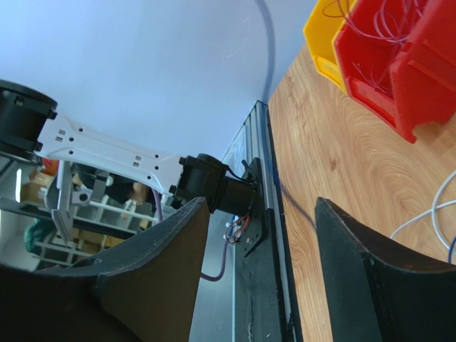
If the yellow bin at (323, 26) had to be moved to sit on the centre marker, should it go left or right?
Left.

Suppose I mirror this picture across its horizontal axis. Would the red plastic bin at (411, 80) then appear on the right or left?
Right.

